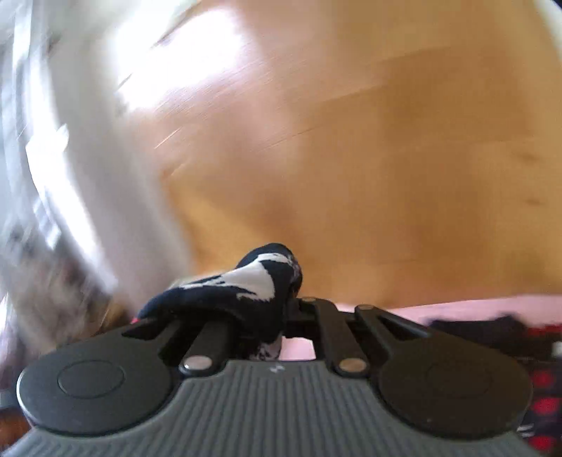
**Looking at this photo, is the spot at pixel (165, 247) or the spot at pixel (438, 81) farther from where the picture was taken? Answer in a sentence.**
In this photo, of the spot at pixel (165, 247) and the spot at pixel (438, 81), the more distant one is the spot at pixel (165, 247).

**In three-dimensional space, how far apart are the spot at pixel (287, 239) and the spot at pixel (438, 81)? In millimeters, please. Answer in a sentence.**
The 3D distance between the spot at pixel (287, 239) and the spot at pixel (438, 81) comes to 306 mm.

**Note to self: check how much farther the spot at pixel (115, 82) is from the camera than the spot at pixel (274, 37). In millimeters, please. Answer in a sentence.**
Taking the spot at pixel (274, 37) as the reference, the spot at pixel (115, 82) is farther away by 205 mm.

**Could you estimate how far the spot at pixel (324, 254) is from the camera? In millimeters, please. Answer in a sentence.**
Measured from the camera, the spot at pixel (324, 254) is 382 mm away.

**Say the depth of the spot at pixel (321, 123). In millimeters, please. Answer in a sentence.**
The estimated depth of the spot at pixel (321, 123) from the camera is 297 mm.

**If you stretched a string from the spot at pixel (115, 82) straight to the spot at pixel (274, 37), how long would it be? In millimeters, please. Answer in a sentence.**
Between the spot at pixel (115, 82) and the spot at pixel (274, 37), the distance is 475 mm.

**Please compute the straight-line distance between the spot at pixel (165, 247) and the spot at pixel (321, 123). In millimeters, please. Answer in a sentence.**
The distance of the spot at pixel (165, 247) from the spot at pixel (321, 123) is about 523 mm.

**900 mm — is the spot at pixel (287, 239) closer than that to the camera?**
yes

